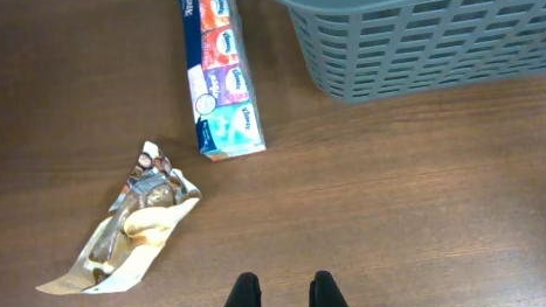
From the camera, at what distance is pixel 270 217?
1.576ft

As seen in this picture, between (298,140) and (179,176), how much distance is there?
0.514 feet

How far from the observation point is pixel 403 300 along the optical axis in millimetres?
432

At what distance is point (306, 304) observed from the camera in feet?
1.47

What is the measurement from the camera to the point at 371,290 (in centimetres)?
44.0

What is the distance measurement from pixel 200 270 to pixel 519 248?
0.39 metres

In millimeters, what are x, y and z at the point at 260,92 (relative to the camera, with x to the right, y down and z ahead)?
(-17, -83, 527)

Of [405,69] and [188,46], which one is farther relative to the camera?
[188,46]

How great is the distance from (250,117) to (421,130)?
0.22 meters

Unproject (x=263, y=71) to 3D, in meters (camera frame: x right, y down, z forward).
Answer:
(-0.012, -0.114, 0.534)

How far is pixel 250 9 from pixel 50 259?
1.423 ft

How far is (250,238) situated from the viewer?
47.7 centimetres

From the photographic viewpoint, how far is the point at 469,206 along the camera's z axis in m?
0.45

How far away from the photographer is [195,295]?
1.538 ft

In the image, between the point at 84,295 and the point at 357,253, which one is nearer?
the point at 357,253

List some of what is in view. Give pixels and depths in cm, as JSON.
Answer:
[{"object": "crumpled wrapper", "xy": [123, 229], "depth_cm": 46.4}, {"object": "tissue pack", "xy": [220, 60], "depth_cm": 48.5}]

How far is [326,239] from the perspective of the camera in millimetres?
463

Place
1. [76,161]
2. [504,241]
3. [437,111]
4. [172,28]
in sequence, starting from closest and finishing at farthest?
[504,241], [437,111], [76,161], [172,28]
